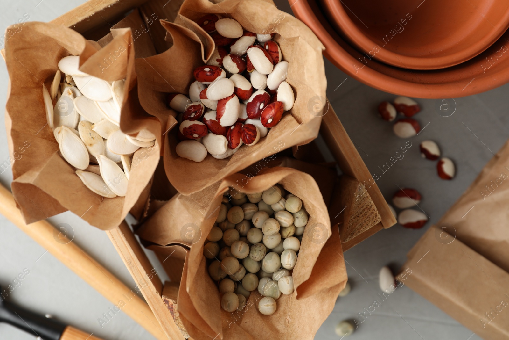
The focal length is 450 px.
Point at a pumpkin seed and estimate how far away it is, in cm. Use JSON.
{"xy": [73, 149], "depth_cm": 19.2}
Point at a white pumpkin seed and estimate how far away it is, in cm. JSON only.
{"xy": [48, 106], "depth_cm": 19.4}
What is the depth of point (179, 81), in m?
0.205
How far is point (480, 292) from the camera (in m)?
0.251
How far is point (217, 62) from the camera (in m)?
0.202
